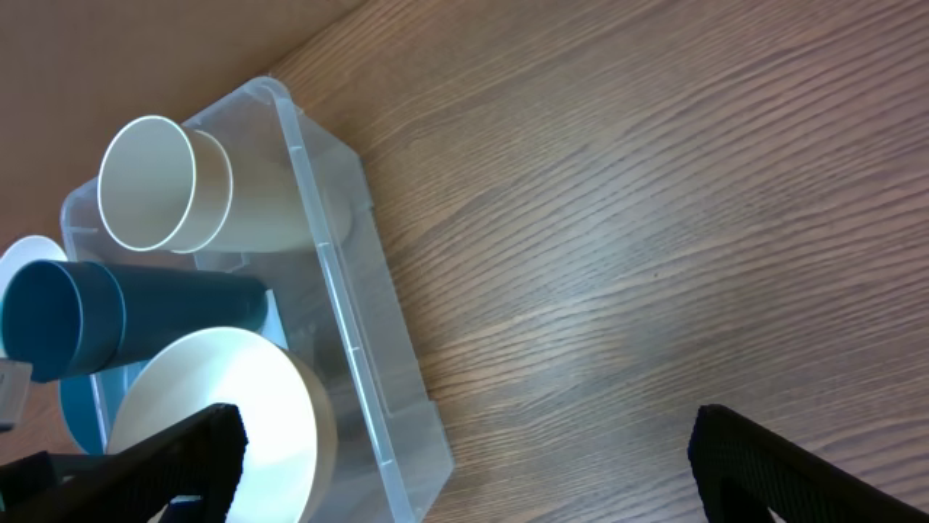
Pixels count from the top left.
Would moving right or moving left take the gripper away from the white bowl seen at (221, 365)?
right

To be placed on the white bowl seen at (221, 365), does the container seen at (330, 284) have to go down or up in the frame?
down

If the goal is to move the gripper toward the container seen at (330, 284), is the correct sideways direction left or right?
left

